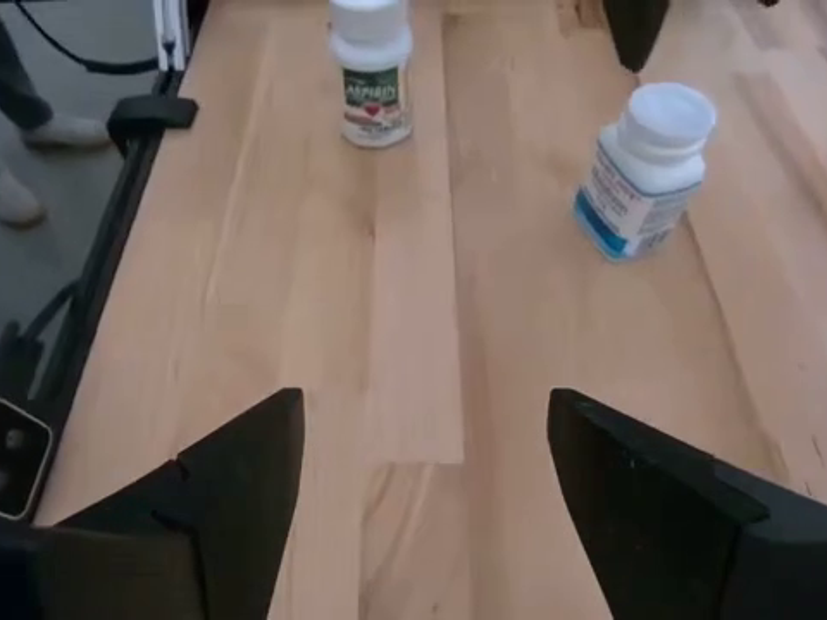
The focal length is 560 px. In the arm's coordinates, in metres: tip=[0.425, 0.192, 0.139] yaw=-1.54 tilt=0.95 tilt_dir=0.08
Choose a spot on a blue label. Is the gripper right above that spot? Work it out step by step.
Blue label: pixel (640, 173)
Going straight down, the gripper lands at: (431, 557)
Error right in the picture ≈ 0.107 m
Error up in the picture ≈ 0.157 m
Picture right, in the arm's axes = (cos(yaw), sin(yaw)) = (cos(-1.54), sin(-1.54)) = (0.031, -1.000)
Picture up, in the arm's axes = (-sin(yaw), cos(yaw)) = (1.000, 0.031)
Move = error right × picture right + error up × picture up = 0.107 × (0.031, -1.000) + 0.157 × (1.000, 0.031) = (0.160, -0.102) m
New position = tip + move = (0.425, 0.192) + (0.160, -0.102) = (0.585, 0.090) m
Distance to move = √(0.160² + (-0.102)²) = 0.190 m
Lined up (within 0.02 m)? 0.190 ≥ 0.02, so no
